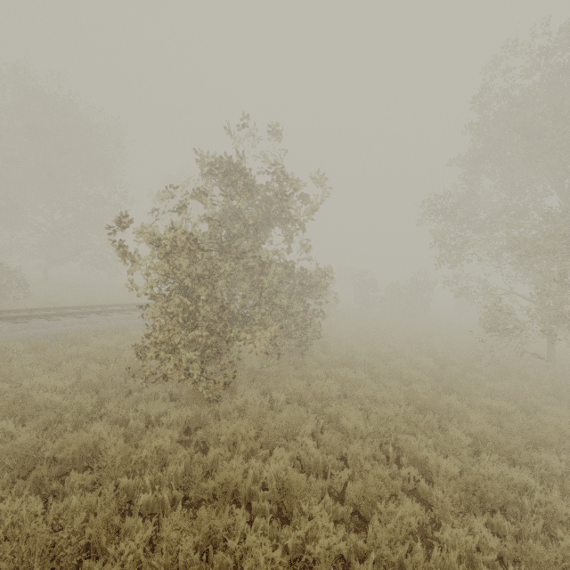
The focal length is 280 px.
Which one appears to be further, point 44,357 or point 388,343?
point 388,343

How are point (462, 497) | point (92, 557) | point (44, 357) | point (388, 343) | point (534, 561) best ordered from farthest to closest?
point (388, 343) → point (44, 357) → point (462, 497) → point (534, 561) → point (92, 557)

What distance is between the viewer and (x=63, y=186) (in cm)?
2200

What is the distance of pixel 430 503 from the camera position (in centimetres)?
472

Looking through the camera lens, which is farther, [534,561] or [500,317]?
[500,317]

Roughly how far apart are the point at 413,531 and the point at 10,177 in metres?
32.0

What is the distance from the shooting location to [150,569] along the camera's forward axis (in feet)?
10.1

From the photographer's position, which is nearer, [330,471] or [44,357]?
[330,471]

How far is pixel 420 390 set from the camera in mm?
8820

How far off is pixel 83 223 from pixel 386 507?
3125 centimetres

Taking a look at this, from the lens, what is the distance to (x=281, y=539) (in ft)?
12.0

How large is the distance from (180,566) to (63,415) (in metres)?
3.79

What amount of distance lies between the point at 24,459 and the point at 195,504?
279cm

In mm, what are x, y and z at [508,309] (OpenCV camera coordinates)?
(9579, 1047, 12188)

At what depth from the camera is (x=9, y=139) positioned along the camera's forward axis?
23859 millimetres

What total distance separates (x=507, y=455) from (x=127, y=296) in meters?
24.1

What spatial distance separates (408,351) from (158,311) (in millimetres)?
11538

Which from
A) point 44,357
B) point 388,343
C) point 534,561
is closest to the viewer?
point 534,561

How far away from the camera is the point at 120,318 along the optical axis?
1366 cm

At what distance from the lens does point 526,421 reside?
25.0ft

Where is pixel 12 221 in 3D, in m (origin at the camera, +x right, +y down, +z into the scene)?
(-20.73, -4.85, 21.72)

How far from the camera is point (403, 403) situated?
711 centimetres

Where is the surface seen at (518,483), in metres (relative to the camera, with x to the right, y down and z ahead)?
(4.19, 3.55, 5.11)
